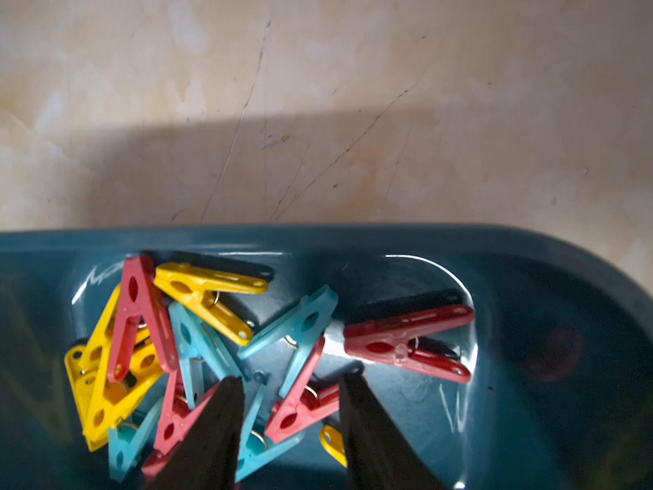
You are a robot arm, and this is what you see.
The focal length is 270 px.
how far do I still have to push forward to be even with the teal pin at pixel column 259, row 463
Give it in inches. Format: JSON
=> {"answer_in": 0.7}
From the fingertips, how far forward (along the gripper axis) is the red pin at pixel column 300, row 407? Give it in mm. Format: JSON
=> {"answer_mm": 24}
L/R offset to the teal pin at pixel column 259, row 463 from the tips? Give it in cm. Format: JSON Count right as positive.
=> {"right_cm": -1.5}
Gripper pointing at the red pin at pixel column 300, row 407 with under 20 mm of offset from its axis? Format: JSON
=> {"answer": false}
